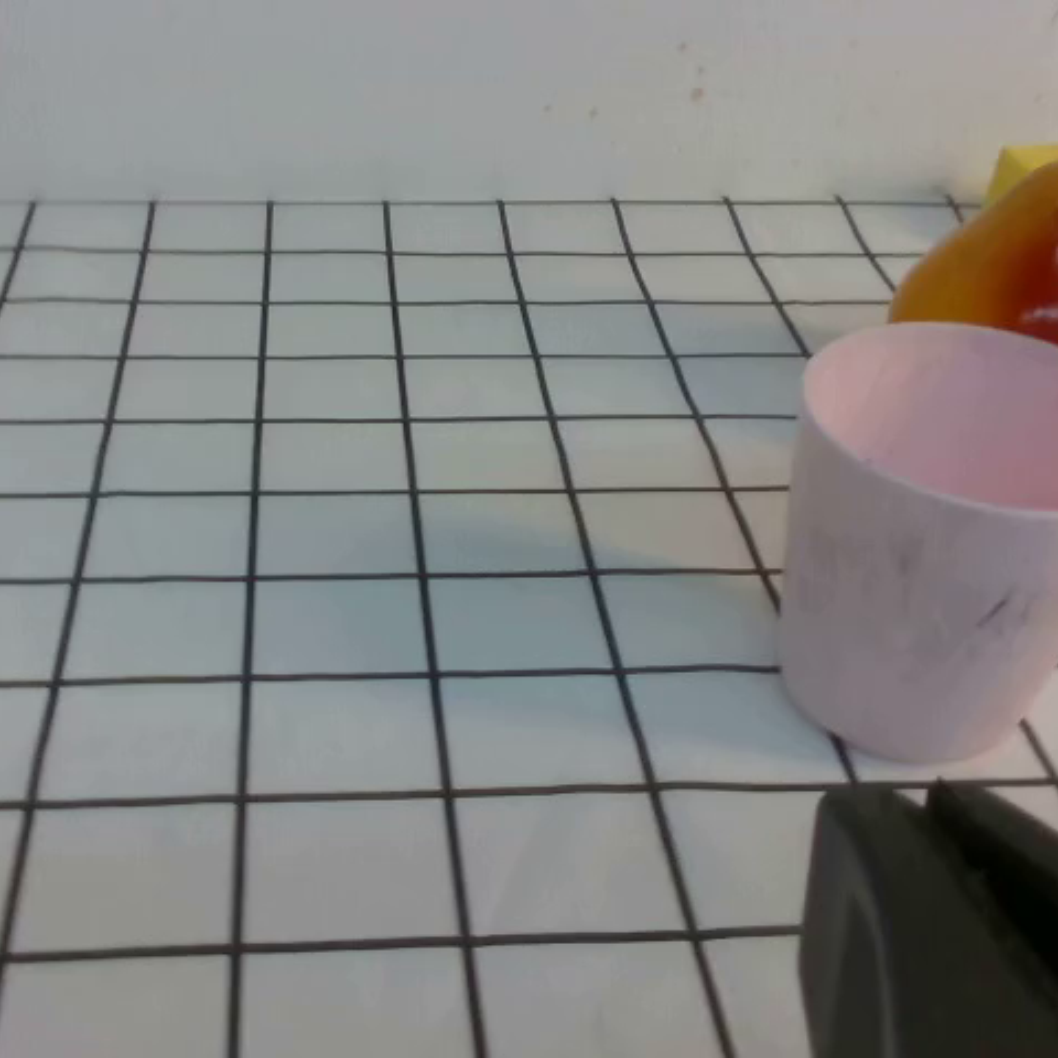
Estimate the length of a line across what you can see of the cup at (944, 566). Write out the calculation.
Actual size ≈ 11.3 cm
Edges: (930, 762), (962, 325)
Apparent size = √((962 - 930)² + (762 - 325)²) = 438 px
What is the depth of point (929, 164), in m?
0.611
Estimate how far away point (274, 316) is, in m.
0.531
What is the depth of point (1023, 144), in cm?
60.5
